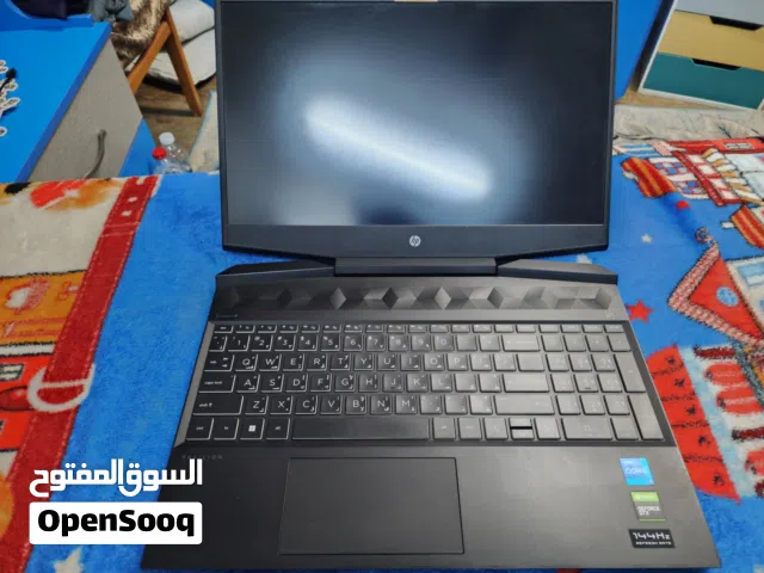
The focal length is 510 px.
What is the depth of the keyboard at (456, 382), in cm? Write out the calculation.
Edge pixels: (195, 379), (650, 379)
Physical size ~ 35.7 cm
Apparent size = 650 - 195 = 455 px
Depth = focal length * physical size / apparent size = 510 * 35.7 / 455 = 40.0 cm
